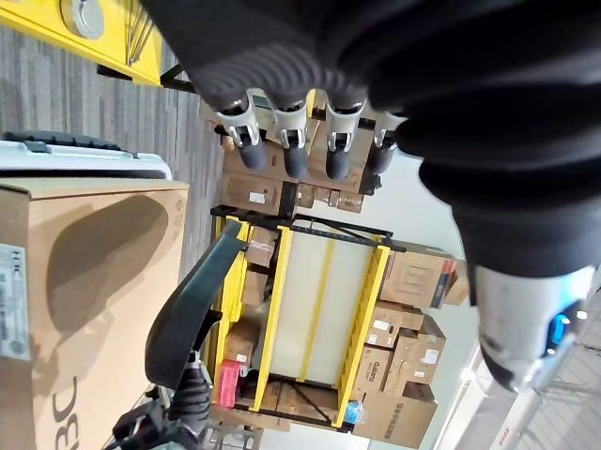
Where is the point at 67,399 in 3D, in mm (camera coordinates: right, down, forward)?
(-270, 178, 330)

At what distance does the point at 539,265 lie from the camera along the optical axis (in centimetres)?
9.3

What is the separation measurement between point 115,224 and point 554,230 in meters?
0.409

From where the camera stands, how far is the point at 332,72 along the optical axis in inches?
3.07

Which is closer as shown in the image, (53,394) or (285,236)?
(53,394)

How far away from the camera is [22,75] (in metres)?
0.720

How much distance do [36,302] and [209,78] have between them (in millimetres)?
309

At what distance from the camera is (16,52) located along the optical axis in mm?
693

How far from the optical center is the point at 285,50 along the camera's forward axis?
0.072m

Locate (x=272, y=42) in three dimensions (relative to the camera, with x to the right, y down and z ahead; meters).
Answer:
(-0.008, -0.048, 0.070)

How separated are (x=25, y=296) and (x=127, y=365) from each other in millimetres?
226

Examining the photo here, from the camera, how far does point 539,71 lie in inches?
2.65

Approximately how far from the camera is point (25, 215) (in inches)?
9.80

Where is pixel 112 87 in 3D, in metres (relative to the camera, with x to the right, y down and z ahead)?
(-0.675, -0.536, 1.018)

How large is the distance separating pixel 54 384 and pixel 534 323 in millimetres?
422

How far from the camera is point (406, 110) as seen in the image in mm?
93

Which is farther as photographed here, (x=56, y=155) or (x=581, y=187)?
(x=56, y=155)

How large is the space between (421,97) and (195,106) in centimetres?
171.3

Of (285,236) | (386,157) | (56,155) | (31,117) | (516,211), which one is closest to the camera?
(516,211)

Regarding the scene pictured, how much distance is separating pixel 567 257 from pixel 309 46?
96 mm

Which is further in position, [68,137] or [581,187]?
[68,137]

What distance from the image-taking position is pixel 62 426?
0.330m

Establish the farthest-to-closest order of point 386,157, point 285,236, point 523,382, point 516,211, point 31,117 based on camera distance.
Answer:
1. point 285,236
2. point 31,117
3. point 386,157
4. point 523,382
5. point 516,211
